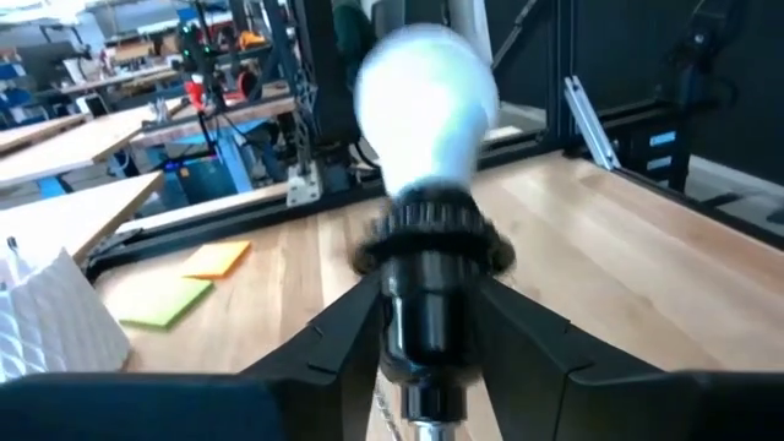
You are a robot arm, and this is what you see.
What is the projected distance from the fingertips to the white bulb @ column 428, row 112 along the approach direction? 43 millimeters
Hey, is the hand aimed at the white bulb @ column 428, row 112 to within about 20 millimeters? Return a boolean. False
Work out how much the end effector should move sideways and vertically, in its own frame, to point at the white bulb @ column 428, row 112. 1 millimeter to the right / 45 millimeters up
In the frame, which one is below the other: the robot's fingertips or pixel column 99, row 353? Pixel column 99, row 353
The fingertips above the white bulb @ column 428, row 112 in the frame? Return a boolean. False
